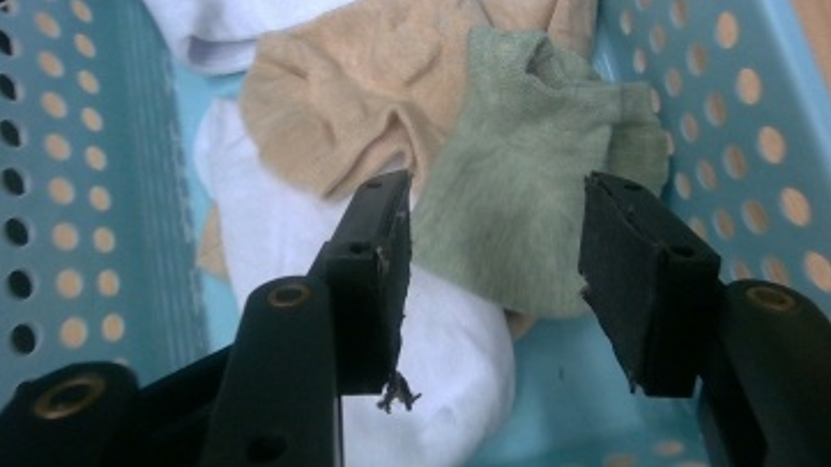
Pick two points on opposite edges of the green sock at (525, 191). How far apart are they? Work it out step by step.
True size ~ 7.8 cm
Opposite edges: (474, 294), (588, 67)
Size in pixels = sqrt((588 - 474)**2 + (294 - 67)**2) = 254 px
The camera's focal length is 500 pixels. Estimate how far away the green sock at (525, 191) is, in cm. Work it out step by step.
Distance = focal length * true size / size in pixels = 500 * 7.8 / 254 = 15.4 cm
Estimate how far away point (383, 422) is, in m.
0.15
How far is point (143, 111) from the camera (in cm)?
19.9
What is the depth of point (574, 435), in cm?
16.8
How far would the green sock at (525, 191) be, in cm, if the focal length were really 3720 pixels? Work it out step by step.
Distance = focal length * true size / size in pixels = 3720 * 7.8 / 254 = 114.2 cm
